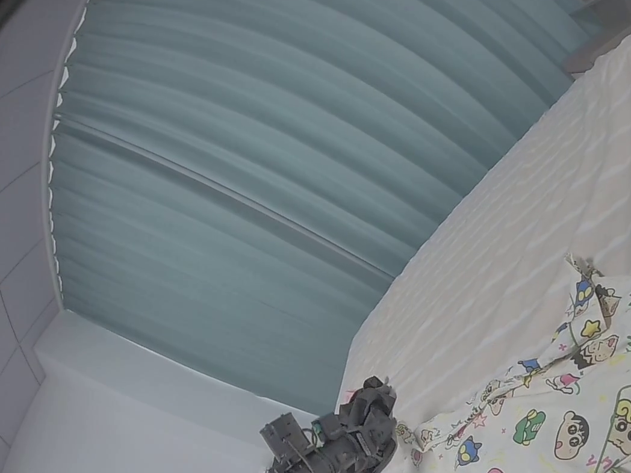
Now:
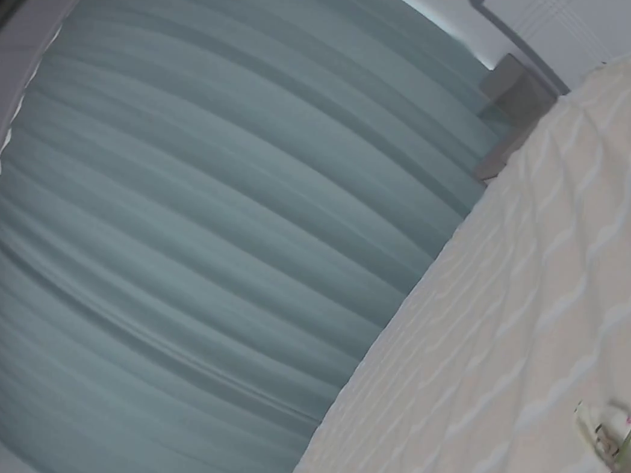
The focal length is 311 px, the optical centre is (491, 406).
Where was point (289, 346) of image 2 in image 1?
[376, 208]
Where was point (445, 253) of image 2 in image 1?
[532, 133]
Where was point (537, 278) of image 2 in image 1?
[603, 155]
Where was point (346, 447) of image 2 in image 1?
[434, 281]
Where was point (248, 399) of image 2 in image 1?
[333, 254]
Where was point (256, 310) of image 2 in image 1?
[348, 174]
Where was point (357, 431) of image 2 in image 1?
[446, 268]
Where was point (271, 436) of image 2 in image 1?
[350, 290]
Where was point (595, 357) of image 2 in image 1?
[627, 197]
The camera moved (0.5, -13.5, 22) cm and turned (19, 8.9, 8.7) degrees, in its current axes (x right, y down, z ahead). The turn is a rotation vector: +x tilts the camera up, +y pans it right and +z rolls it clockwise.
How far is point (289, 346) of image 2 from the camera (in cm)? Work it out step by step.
Match in image 1: (376, 208)
Lens distortion: too large to triangulate
Depth by eye ≈ 122.6 cm
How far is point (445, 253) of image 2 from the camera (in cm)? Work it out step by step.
Match in image 1: (532, 133)
Lens distortion: too large to triangulate
Depth by eye ≈ 82.7 cm
